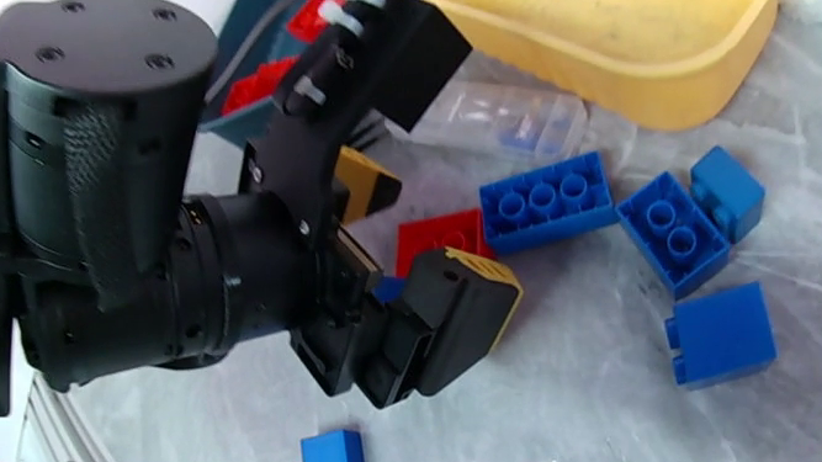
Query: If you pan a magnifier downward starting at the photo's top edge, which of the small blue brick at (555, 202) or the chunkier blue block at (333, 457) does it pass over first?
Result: The small blue brick.
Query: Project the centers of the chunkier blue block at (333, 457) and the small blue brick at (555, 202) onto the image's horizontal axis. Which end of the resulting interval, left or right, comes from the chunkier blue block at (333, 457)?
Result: Left.
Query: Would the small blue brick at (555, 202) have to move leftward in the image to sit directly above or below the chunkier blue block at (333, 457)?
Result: Yes.
